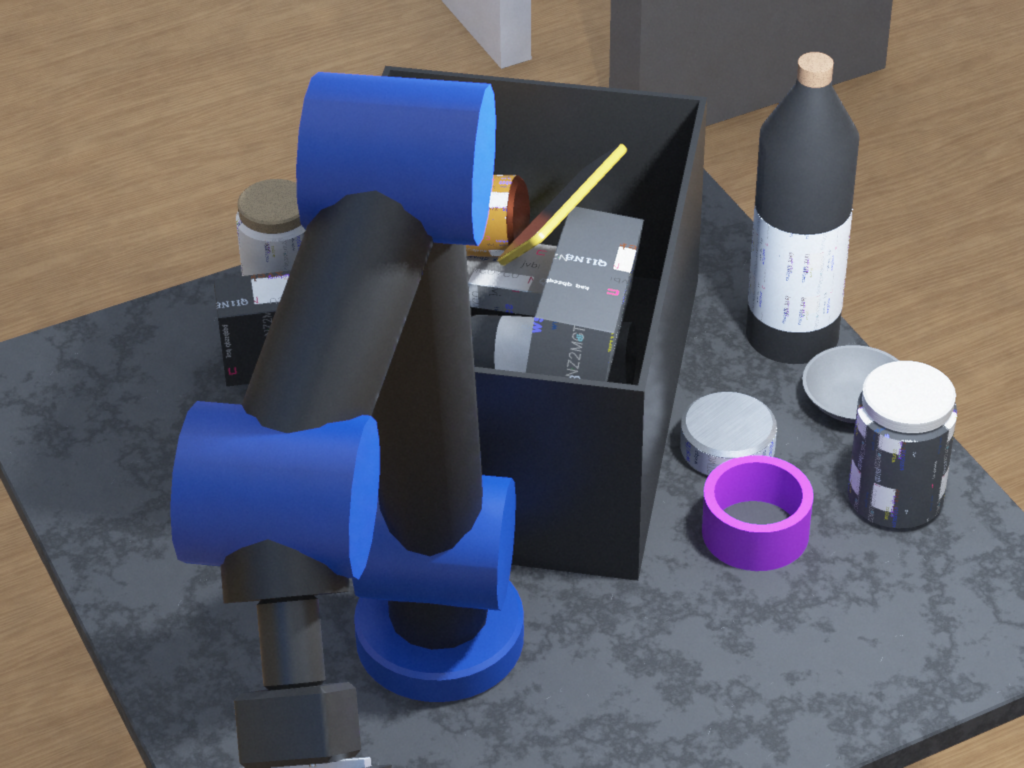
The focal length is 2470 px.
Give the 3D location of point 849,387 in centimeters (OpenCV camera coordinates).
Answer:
(31.1, 0.3, 227.3)

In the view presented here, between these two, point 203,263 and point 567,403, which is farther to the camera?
point 203,263

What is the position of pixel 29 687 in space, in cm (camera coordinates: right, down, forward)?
(-57.4, 36.1, 293.6)

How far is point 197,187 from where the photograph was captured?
11.953 ft

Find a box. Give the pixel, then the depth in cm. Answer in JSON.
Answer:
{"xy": [585, 296], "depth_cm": 203.8}

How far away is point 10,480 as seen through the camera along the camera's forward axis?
220.2 centimetres

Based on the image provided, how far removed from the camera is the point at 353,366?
158.4 centimetres

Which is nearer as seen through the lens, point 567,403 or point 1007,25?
point 567,403

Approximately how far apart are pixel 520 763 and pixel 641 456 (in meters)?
0.265

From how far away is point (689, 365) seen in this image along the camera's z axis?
90.69 inches

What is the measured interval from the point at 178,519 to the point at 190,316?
0.819 metres

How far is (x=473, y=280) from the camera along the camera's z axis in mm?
2230

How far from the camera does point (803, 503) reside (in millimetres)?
2102

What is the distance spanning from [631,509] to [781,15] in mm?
1768

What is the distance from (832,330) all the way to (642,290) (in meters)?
0.196

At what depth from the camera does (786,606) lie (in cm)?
207.9

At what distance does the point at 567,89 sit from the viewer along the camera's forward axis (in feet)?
7.411

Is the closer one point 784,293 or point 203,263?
point 784,293
